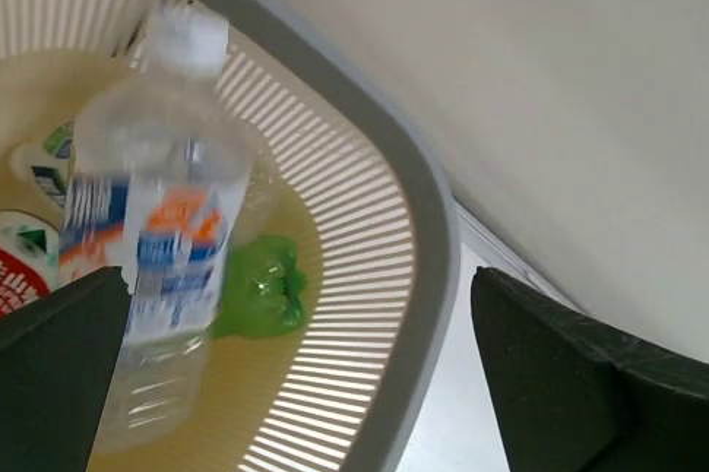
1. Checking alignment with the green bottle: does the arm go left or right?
Left.
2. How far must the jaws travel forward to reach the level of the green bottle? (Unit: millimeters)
Approximately 88 mm.
